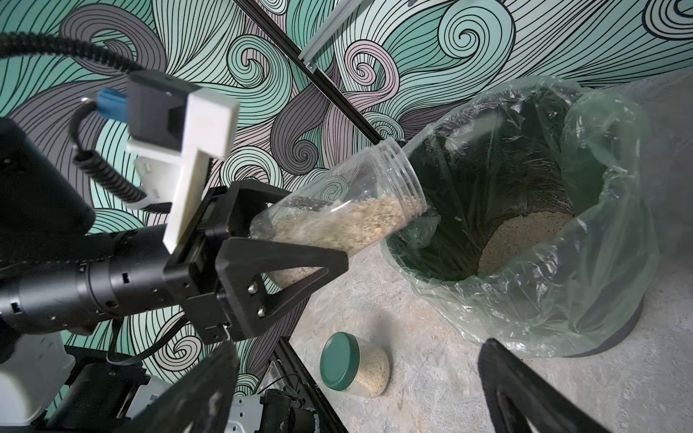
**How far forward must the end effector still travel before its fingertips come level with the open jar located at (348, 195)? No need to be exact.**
10 cm.

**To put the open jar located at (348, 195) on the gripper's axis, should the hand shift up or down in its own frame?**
Up.

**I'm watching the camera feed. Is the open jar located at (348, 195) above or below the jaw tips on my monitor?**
Above.

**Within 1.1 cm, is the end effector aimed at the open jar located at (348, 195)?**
No.

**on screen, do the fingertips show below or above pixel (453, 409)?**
Above.

